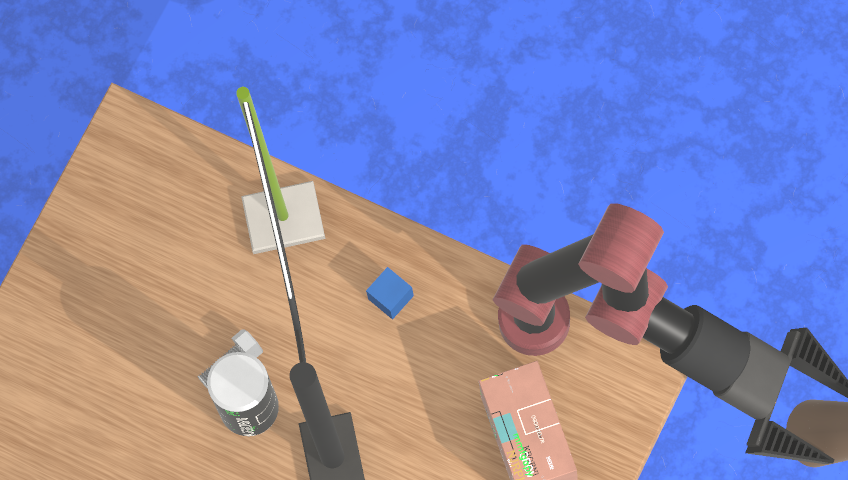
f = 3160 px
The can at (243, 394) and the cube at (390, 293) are 0.22 meters apart.
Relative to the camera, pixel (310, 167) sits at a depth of 4.41 meters.
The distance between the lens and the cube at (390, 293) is 3.50 meters.
